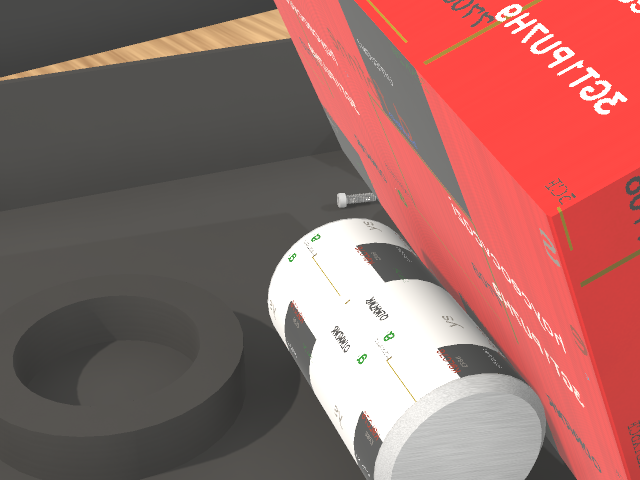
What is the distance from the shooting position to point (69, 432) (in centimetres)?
42.3

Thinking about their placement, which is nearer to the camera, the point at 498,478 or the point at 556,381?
the point at 556,381

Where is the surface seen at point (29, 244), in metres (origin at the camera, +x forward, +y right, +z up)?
(0.586, -0.149, -0.002)

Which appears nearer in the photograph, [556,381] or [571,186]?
[571,186]

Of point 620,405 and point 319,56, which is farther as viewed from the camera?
point 319,56

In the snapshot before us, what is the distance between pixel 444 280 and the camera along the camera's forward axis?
47.5 centimetres

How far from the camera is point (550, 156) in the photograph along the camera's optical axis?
259 millimetres

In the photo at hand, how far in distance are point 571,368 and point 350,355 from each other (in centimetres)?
11.4

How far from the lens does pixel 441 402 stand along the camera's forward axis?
377 mm

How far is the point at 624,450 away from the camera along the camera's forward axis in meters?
0.311

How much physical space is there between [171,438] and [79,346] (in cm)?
9.4

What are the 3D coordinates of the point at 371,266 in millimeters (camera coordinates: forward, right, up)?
(440, 20, -10)

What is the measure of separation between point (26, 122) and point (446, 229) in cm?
28.7

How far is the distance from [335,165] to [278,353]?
0.598ft

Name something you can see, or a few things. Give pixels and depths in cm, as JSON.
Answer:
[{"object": "bolt", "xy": [354, 198], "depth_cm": 61.3}]

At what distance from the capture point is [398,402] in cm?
38.3

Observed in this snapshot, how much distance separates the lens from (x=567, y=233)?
0.253 meters

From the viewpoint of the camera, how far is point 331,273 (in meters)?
0.444
